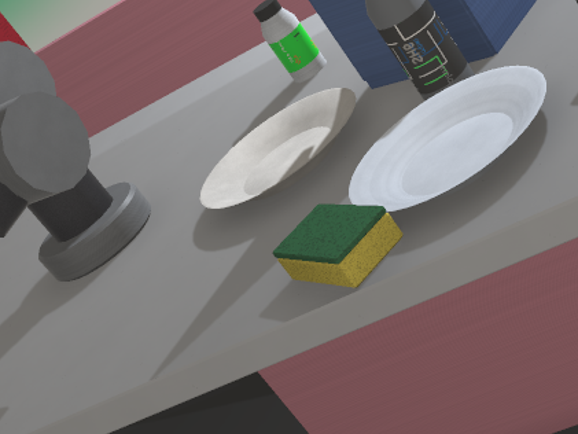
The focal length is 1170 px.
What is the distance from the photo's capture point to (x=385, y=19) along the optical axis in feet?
3.280

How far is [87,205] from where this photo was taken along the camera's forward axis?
124.0 cm

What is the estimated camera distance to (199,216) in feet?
3.869

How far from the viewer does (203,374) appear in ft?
3.040

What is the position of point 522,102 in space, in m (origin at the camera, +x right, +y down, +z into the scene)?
(0.184, -0.090, 0.912)

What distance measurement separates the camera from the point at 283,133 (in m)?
1.199

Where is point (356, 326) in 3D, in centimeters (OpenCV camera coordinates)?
(5.0, 8.1, 86.9)

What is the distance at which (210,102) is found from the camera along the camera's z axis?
4.888 ft

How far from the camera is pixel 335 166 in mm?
1068

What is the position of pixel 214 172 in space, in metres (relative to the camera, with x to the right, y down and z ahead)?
(-0.074, -0.045, 1.191)

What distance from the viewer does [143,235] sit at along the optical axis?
1235mm

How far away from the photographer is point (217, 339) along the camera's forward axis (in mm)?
930
